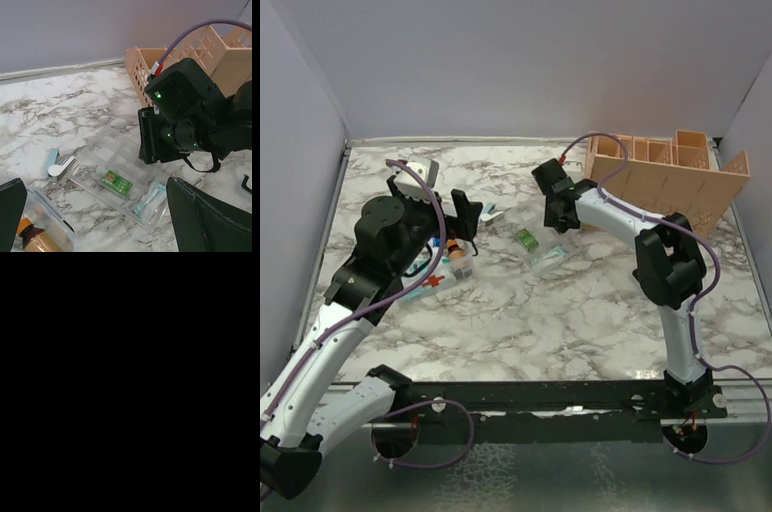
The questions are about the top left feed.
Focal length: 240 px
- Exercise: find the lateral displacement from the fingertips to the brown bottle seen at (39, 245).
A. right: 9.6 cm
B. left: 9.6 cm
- B
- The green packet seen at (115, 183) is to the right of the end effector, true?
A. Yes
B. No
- A
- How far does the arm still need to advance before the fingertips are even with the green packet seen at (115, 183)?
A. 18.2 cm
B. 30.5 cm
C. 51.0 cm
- A
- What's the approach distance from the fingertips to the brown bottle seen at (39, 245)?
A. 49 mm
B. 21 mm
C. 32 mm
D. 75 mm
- A
